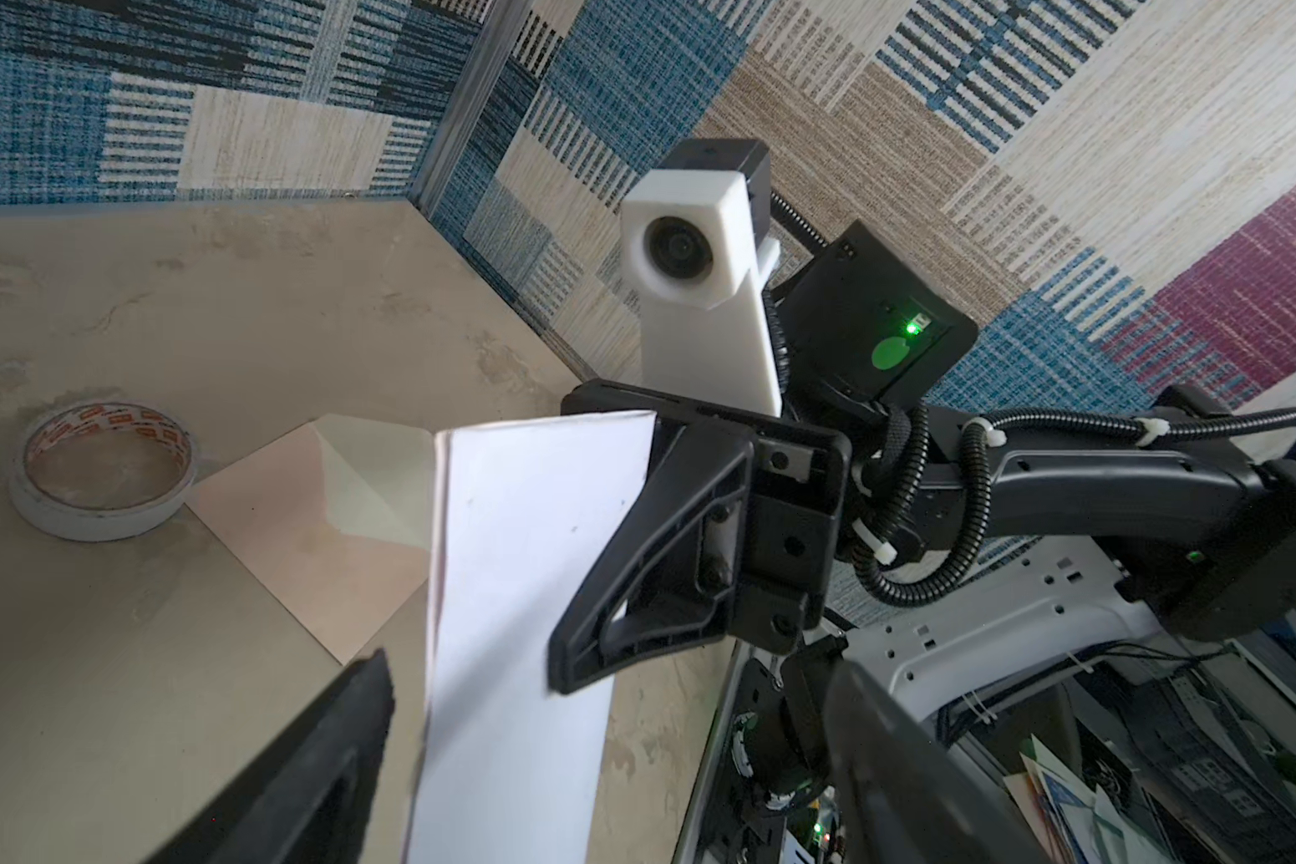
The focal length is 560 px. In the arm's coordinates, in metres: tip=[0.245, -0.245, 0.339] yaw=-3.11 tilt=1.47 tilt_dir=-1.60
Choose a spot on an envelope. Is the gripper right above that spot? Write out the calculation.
Envelope: at (304, 531)
Where the gripper would land: (484, 803)
Gap right in the image ~ -0.065 m
Gap up in the image ~ 0.245 m
Image right, in the arm's axes = (cos(yaw), sin(yaw)) = (cos(-3.11), sin(-3.11)) = (-1.000, -0.032)
Image up, in the arm's axes = (-sin(yaw), cos(yaw)) = (0.032, -1.000)
Move = gap right * image right + gap up * image up = -0.065 * (-1.000, -0.032) + 0.245 * (0.032, -1.000) = (0.073, -0.243) m
Target = tip + move = (0.245, -0.245) + (0.073, -0.243) = (0.318, -0.488) m
Length of the move = sqrt(0.073**2 + (-0.243)**2) = 0.254 m
Lined up (within 0.02 m)? 0.254 >= 0.02, so no
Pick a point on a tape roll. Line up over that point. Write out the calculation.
Tape roll: at (99, 480)
Where the gripper would land: (484, 803)
Gap right in the image ~ -0.191 m
Gap up in the image ~ 0.224 m
Image right, in the arm's axes = (cos(yaw), sin(yaw)) = (cos(-3.11), sin(-3.11)) = (-1.000, -0.032)
Image up, in the arm's axes = (-sin(yaw), cos(yaw)) = (0.032, -1.000)
Move = gap right * image right + gap up * image up = -0.191 * (-1.000, -0.032) + 0.224 * (0.032, -1.000) = (0.198, -0.218) m
Target = tip + move = (0.245, -0.245) + (0.198, -0.218) = (0.443, -0.463) m
Length of the move = sqrt(0.198**2 + (-0.218)**2) = 0.294 m
Lined up before moving (within 0.02 m)? 0.294 >= 0.02, so no
